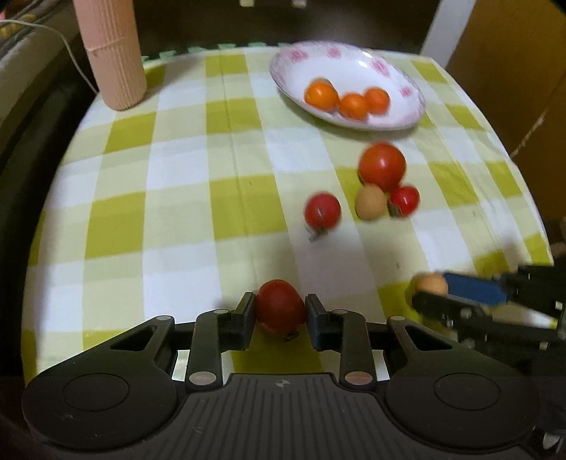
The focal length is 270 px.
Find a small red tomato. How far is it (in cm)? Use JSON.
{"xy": [279, 311], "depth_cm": 13.9}
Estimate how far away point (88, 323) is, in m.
0.15
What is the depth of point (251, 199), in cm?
21.2
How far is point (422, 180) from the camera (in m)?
0.24
